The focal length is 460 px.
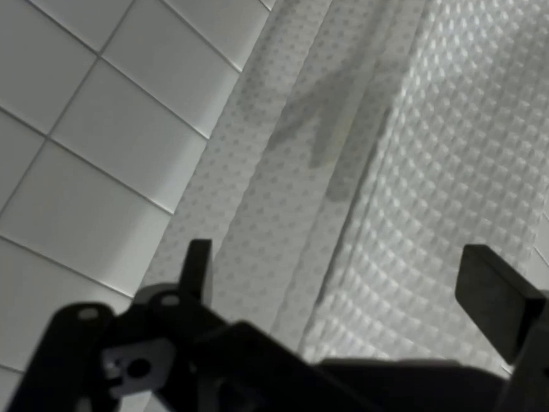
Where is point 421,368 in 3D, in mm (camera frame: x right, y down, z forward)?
(30, 33, 96)

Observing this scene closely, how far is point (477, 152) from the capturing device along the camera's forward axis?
22.2cm

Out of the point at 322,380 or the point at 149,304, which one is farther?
the point at 149,304

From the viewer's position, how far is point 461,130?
0.725ft

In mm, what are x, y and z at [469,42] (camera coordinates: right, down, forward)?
(94, -79, 228)

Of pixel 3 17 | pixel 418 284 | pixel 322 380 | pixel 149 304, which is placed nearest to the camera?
pixel 322 380

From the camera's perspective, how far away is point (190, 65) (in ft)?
1.337

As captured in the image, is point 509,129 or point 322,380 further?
point 509,129

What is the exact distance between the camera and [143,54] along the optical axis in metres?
0.380

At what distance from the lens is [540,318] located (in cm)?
11.2

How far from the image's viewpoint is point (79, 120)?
351 millimetres

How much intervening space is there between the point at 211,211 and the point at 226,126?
0.204ft

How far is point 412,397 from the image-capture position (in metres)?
0.087

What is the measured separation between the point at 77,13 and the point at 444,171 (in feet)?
0.962

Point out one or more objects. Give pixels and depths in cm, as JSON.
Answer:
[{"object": "curtain", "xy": [435, 161], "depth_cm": 21.4}]

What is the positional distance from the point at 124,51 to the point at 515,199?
30.4cm

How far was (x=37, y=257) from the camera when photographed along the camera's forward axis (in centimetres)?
33.4

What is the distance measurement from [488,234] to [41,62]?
316 mm
